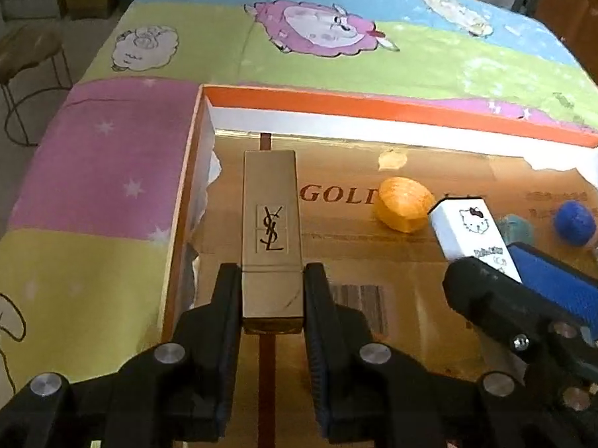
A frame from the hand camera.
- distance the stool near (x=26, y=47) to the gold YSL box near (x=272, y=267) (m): 1.10
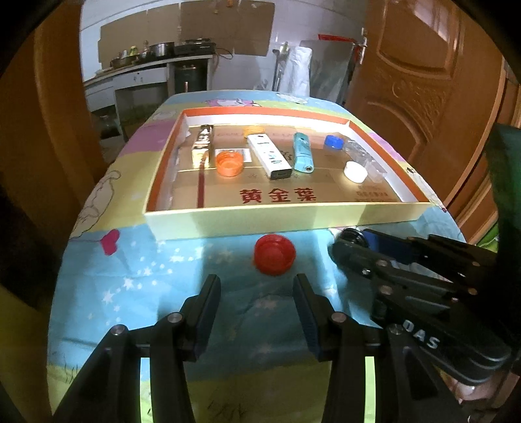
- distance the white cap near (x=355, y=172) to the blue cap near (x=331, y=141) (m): 0.08
